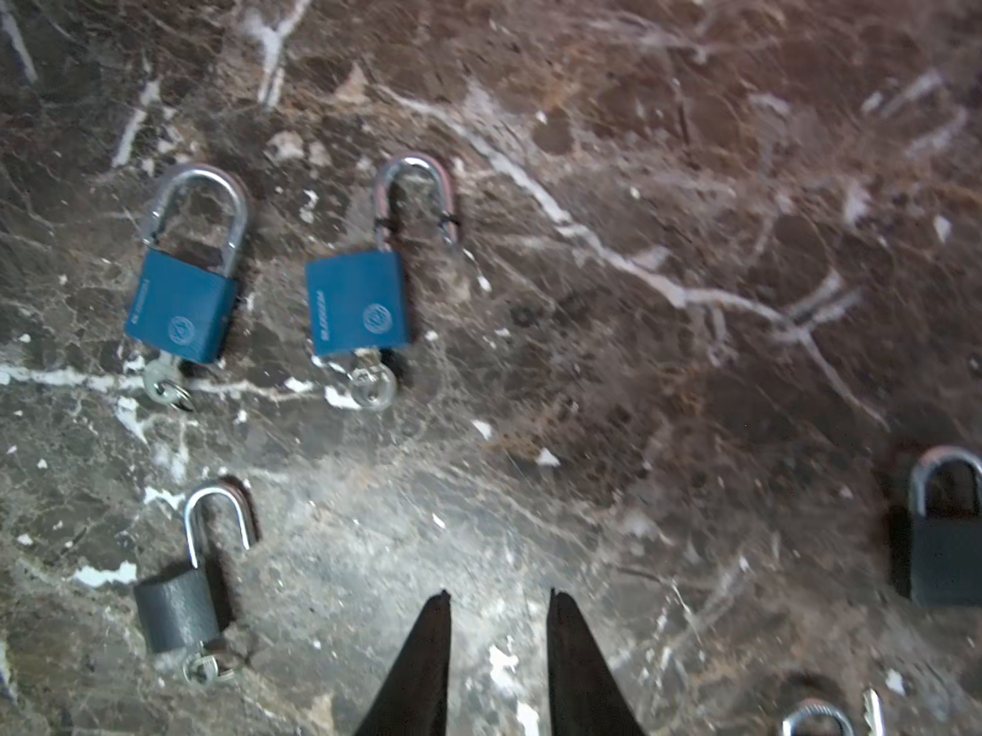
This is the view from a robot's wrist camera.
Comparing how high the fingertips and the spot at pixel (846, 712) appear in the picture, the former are higher.
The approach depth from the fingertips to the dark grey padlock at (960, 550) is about 4 cm.
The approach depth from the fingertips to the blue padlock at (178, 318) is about 10 cm.
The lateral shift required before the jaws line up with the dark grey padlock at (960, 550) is 16 cm to the right.
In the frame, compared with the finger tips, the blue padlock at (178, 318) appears higher.
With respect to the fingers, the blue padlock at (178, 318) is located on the left.
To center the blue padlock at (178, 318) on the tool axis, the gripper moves 12 cm to the left and 4 cm up.
